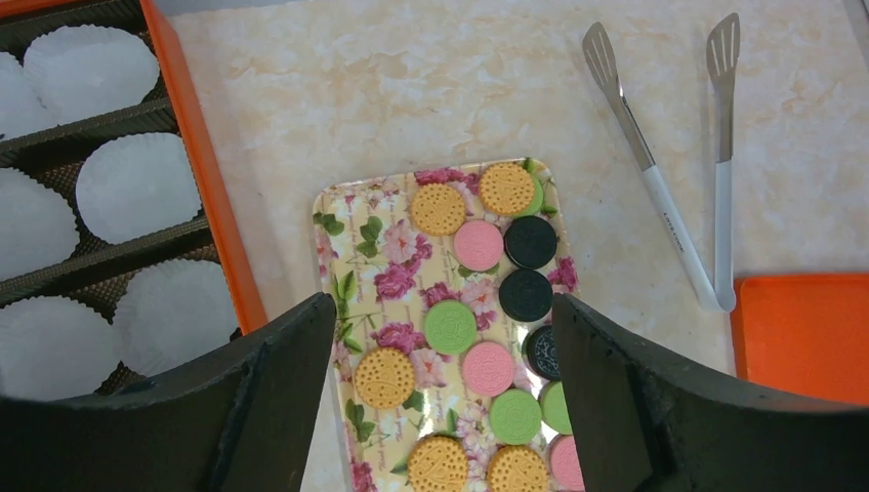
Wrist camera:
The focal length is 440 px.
Q1. If the image gets a direction arrow showing which way the gripper must move to reach the green cookie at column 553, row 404, does it point left or right?
[A] right [B] left
A1. [A]

Q2. In the camera image, if the gripper moves a little to the right, is it moving toward or away from the green cookie?
[A] toward [B] away from
A2. [A]

